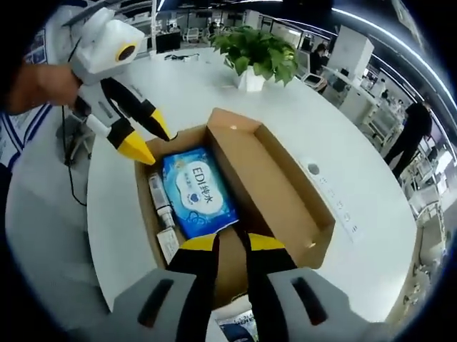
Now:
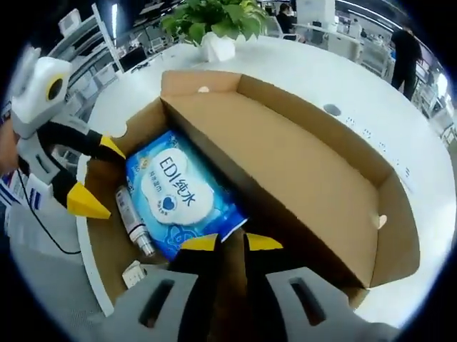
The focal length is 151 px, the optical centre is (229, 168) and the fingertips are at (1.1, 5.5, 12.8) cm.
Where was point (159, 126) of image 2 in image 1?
[197, 143]
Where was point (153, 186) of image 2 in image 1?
[185, 183]
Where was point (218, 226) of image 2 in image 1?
[222, 219]
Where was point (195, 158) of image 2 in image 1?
[216, 174]
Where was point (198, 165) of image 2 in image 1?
[217, 179]
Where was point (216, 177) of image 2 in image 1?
[226, 190]
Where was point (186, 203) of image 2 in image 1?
[206, 201]
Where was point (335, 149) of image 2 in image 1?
[300, 195]
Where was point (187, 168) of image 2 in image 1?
[210, 179]
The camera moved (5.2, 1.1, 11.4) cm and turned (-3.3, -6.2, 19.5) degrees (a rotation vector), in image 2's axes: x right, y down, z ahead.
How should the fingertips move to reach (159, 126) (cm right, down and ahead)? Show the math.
Match in image 1: (197, 143)
Lens distortion: too large to triangulate
Depth by eye ≈ 20.5 cm
Right of the camera ≈ -10.6 cm
Down from the camera ≈ -6.4 cm
From the fingertips = (right, down, depth) - fingertips = (-10.6, -6.4, 20.5) - (1.1, 5.5, 12.8) = (-11.7, -11.9, 7.7) cm
Would closing now pinch that exact spot? no
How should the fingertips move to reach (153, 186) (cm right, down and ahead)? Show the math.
Match in image 1: (185, 183)
Lens distortion: too large to triangulate
Depth by eye ≈ 16.9 cm
Right of the camera ≈ -9.4 cm
Down from the camera ≈ 2.2 cm
From the fingertips = (right, down, depth) - fingertips = (-9.4, 2.2, 16.9) - (1.1, 5.5, 12.8) = (-10.5, -3.3, 4.1) cm
Would closing now pinch that exact spot? no
